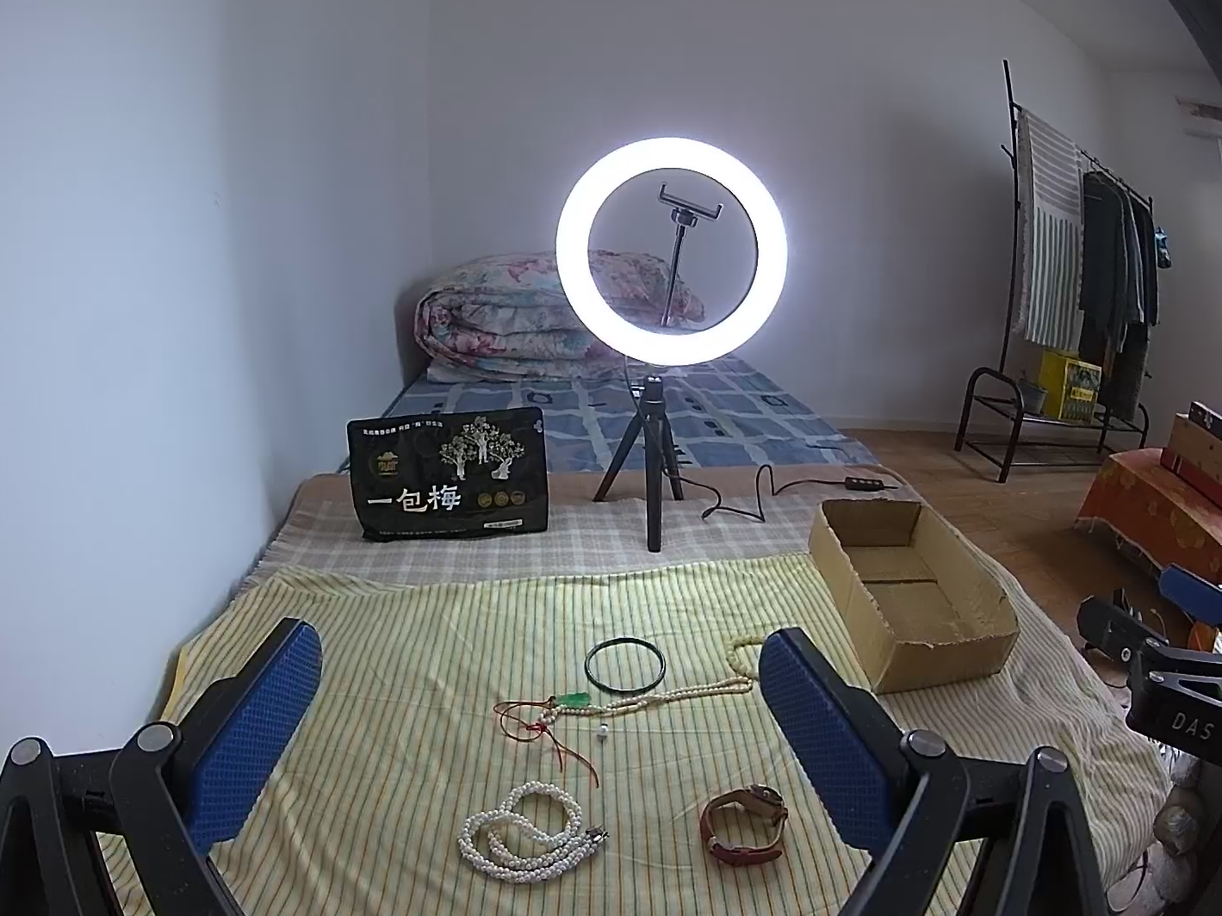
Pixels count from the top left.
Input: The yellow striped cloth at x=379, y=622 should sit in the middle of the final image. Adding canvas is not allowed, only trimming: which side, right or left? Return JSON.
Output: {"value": "right"}
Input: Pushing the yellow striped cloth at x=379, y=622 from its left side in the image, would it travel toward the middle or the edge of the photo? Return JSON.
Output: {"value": "the middle"}
